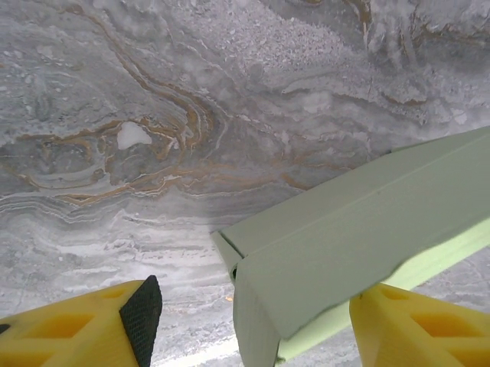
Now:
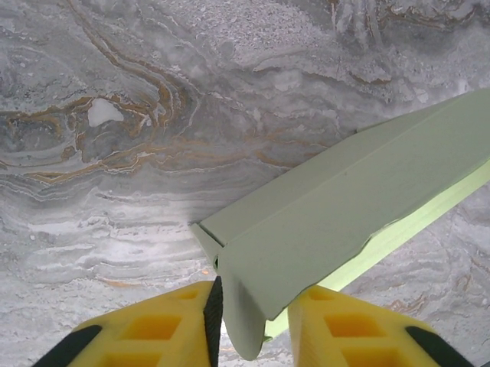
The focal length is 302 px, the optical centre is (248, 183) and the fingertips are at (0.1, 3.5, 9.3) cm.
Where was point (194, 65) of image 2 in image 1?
[223, 87]
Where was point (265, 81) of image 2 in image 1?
[293, 103]
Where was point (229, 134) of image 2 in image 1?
[256, 158]
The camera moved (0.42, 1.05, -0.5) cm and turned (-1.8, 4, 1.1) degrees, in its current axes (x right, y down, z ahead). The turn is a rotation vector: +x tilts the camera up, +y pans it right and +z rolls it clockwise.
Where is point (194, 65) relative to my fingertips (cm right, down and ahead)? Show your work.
In image 1: (223, 87)
Lens distortion: small, but there's too little parallax to triangulate reliably
Depth by eye ≈ 21.2 cm
Right of the camera = (x − centre x) × depth / focal length = (194 − 248) × 21.2 / 302 = -3.8 cm
Down from the camera = (y − centre y) × depth / focal length = (65 − 183) × 21.2 / 302 = -8.3 cm
Offset = (right, down, depth) − fingertips = (-3.8, -8.3, 21.2) − (0.1, 3.5, 9.3) = (-3.9, -11.8, 11.9) cm
Would the fingertips close on that exact spot? no
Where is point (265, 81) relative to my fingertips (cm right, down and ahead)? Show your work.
In image 1: (293, 103)
Lens distortion: small
Corrected for the turn = (293, 103) rotated by (1.8, -4, -1.1) degrees = (270, 93)
Parallax in y = 93 − 81 = 12 px
Pixels from centre = 93 − 183 = -90 px
Depth = (focal length × move down − pixels from centre × move ahead) / parallax = (302 × 1.05 − (-90) × (-0.5)) / 12 = (317.1 − 45) / 12 = 272.1 / 12 = 22.7 cm
Right of the camera = (x − centre x) × depth / focal length = (265 − 248) × 22.7 / 302 = 1.3 cm
Down from the camera = (y − centre y) × depth / focal length = (81 − 183) × 22.7 / 302 = -7.7 cm
Offset = (right, down, depth) − fingertips = (1.3, -7.7, 22.7) − (0.1, 3.5, 9.3) = (1.2, -11.2, 13.4) cm
Would the fingertips close on that exact spot? no
